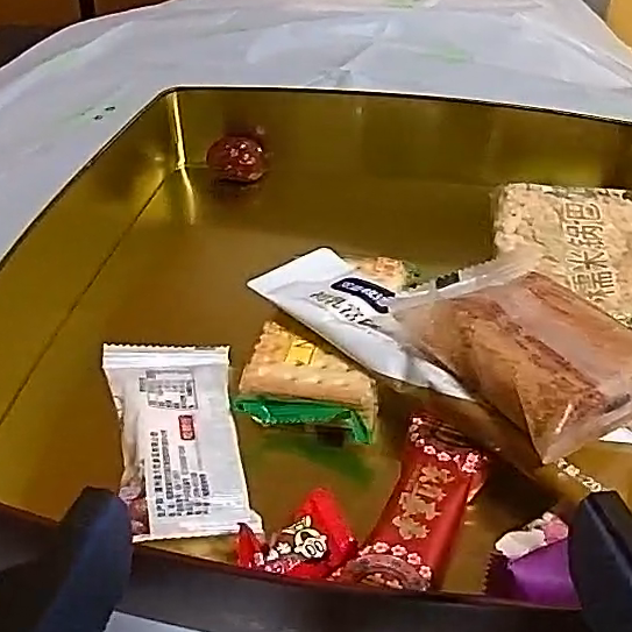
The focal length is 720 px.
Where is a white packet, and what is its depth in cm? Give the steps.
Pixel: (172, 435)
Edges: (121, 446), (236, 429)
Size in pixels = sqrt((236 - 121)^2 + (446 - 429)^2) = 116 px
Physical size: about 4.2 cm
Depth = focal length * physical size / size in pixels = 720 * 4.2 / 116 = 26.1 cm
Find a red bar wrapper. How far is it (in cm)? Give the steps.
Pixel: (427, 504)
Edges: (388, 501), (456, 534)
Size in pixels = sqrt((456 - 388)^2 + (534 - 501)^2) = 76 px
Physical size: about 2.4 cm
Depth = focal length * physical size / size in pixels = 720 * 2.4 / 76 = 22.7 cm
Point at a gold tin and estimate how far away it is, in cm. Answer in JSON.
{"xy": [28, 306], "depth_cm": 28.6}
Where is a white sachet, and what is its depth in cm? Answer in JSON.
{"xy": [331, 293], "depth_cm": 28.2}
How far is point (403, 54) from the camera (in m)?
0.56
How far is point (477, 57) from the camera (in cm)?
55.9
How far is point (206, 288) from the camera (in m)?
0.34
